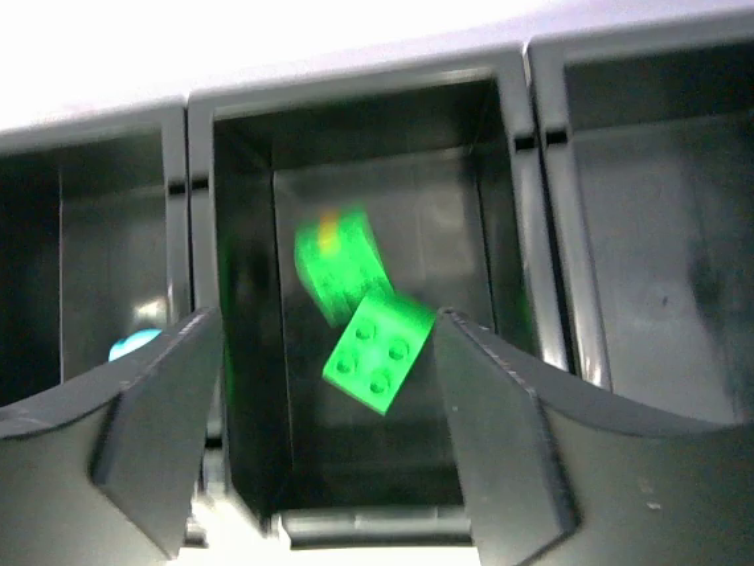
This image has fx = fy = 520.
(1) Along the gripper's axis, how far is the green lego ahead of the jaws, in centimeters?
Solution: 3.0 cm
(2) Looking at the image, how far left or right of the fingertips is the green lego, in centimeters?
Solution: 2.2 cm right
